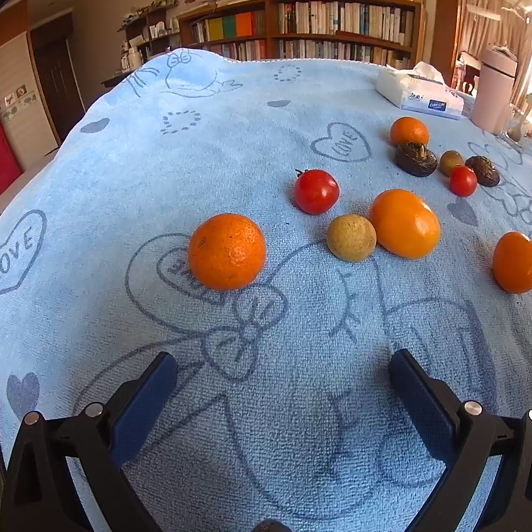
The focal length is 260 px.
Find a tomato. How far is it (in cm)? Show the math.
Pixel: (317, 191)
Endpoints: (299, 175), (331, 207)
Size in pixels = √((331 − 299)² + (207 − 175)²) = 45 px
Real size ≈ 2.8 cm
Distance from the camera = focal length × real size ÷ size in pixels = 260 × 2.8 ÷ 45 = 16.2 cm
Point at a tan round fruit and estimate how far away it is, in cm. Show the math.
Pixel: (350, 237)
Endpoints: (326, 238), (376, 238)
Size in pixels = 376 − 326 = 50 px
Real size ≈ 2.6 cm
Distance from the camera = focal length × real size ÷ size in pixels = 260 × 2.6 ÷ 50 = 13.5 cm
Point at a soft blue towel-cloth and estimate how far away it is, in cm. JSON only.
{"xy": [284, 419], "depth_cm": 9.6}
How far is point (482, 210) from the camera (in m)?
0.175
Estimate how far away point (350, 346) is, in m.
0.115
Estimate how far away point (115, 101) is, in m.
0.238
